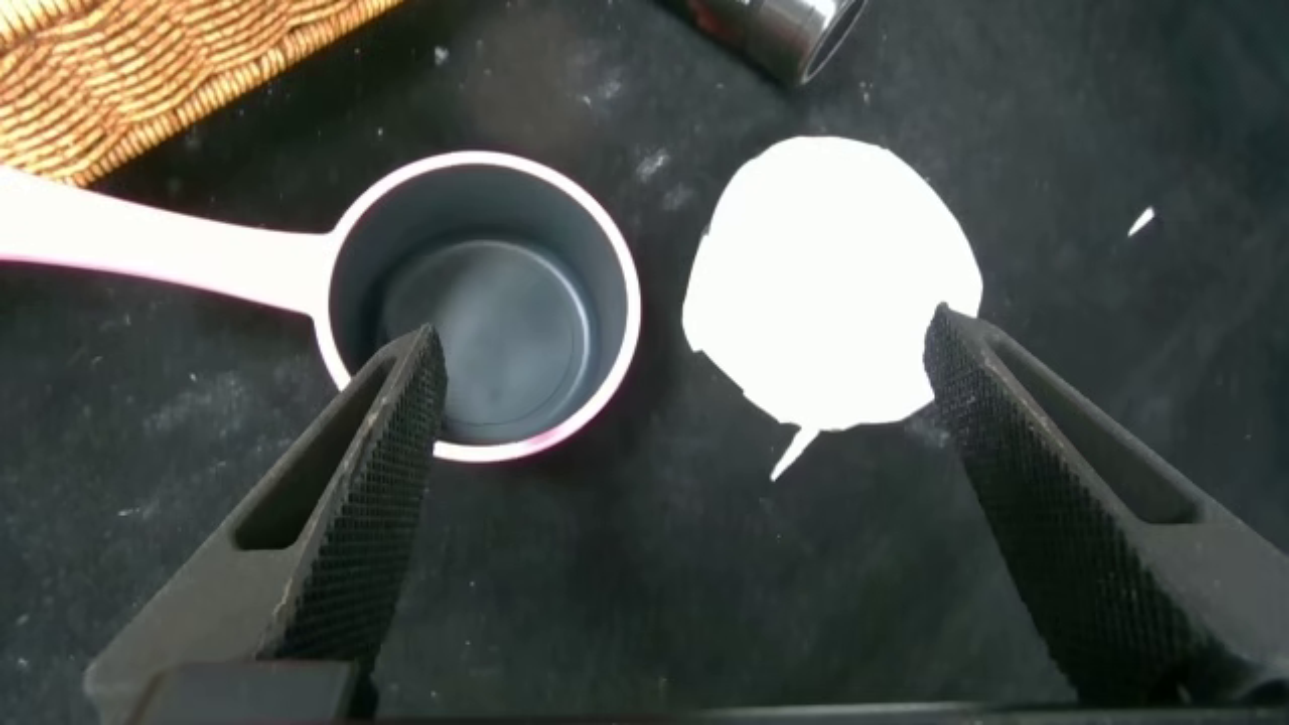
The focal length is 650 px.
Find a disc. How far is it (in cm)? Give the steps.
Pixel: (830, 272)
Edges: (747, 163), (906, 415)
Apparent span = sqrt((906 - 747)^2 + (415 - 163)^2) = 298 px
Physical span: about 10.2 cm
Depth = focal length * physical span / apparent span = 650 * 10.2 / 298 = 22.2 cm
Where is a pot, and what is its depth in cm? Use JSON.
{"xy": [484, 303], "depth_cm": 23.0}
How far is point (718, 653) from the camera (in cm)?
22.0
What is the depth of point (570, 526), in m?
0.220
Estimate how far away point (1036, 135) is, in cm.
29.8
